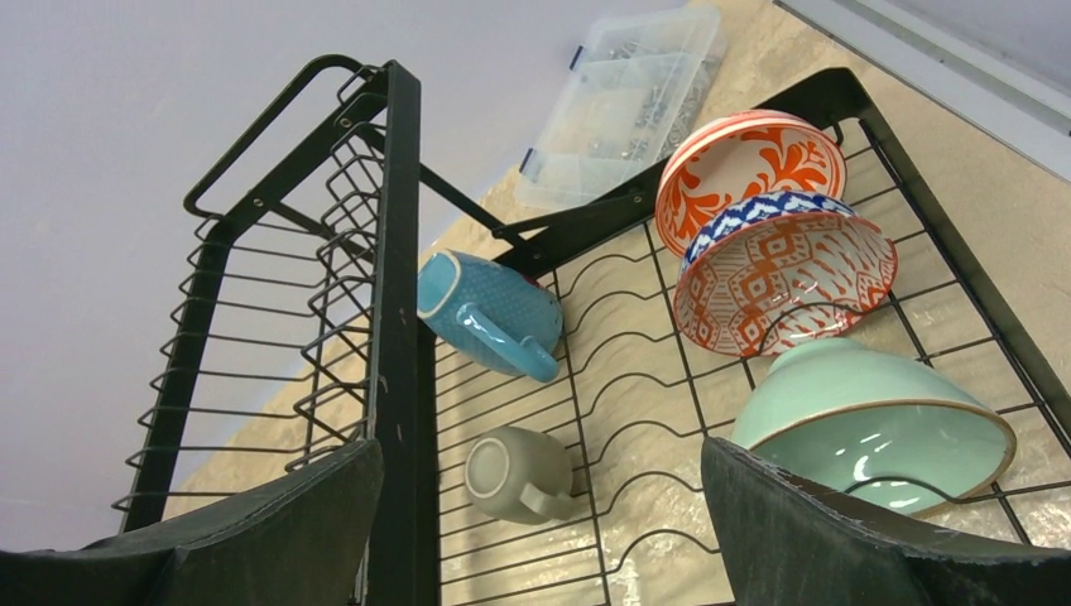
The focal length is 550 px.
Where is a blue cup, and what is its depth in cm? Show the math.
Location: (493, 314)
Edge pixels: (474, 359), (508, 268)
Apparent size = √((508 − 474)² + (359 − 268)²) = 97 px
Actual size ≈ 7.3 cm
Depth = focal length × actual size / apparent size = 550 × 7.3 / 97 = 41.4 cm
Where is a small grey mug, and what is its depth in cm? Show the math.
Location: (518, 466)
Edge pixels: (465, 475), (571, 475)
Apparent size = 571 − 465 = 106 px
Actual size ≈ 7.3 cm
Depth = focal length × actual size / apparent size = 550 × 7.3 / 106 = 37.9 cm
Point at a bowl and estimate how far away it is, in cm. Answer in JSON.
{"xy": [757, 152], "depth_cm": 36.0}
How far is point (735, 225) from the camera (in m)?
0.271
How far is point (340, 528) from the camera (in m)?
0.115
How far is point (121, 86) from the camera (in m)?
0.450
